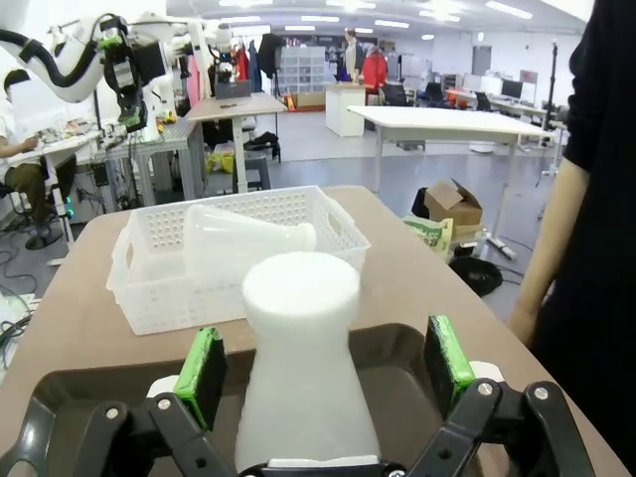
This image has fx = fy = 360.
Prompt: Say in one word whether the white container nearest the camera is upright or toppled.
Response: Upright

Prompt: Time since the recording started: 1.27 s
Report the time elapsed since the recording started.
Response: 1.27 s

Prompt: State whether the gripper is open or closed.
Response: The gripper is open.

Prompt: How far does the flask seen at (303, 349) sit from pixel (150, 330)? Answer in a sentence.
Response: The distance separating pixel (150, 330) and the flask seen at (303, 349) is roughly 0.9 feet.

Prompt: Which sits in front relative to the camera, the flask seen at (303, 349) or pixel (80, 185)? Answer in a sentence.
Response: When the flask seen at (303, 349) and pixel (80, 185) are compared by distance to the camera, the closer is the flask seen at (303, 349).

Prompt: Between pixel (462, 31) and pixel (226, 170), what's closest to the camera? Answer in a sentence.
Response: Looking at pixel (462, 31) and pixel (226, 170), the camera sits closer to pixel (226, 170).

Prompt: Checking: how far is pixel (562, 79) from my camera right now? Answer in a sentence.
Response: From the viewpoint of this photo, pixel (562, 79) is 16.3 feet away.

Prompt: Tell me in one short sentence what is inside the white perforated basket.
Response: A white flask-shaped container is lying in the basket.

